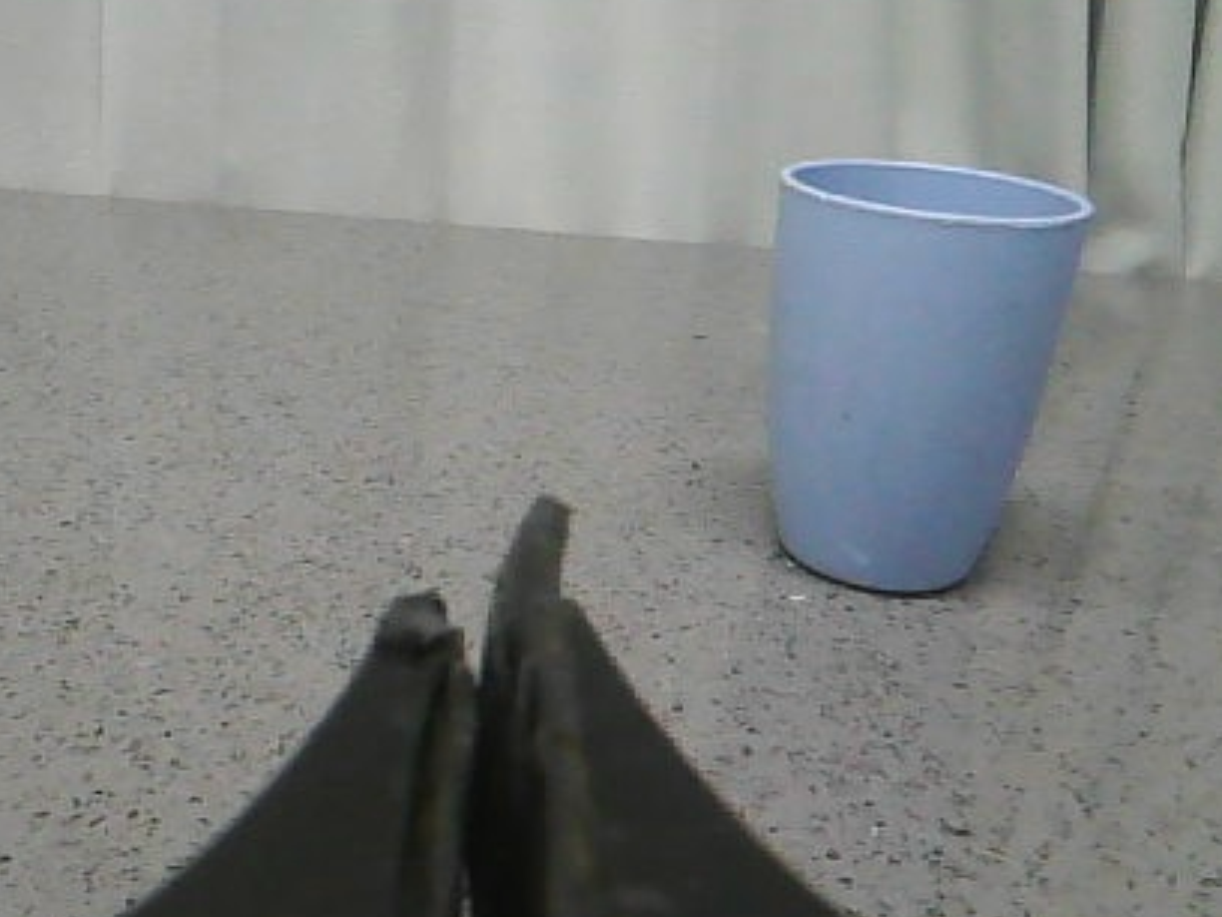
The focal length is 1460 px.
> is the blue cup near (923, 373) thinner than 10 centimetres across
Yes.
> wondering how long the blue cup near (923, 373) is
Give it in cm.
Roughly 12.2 centimetres at its longest.
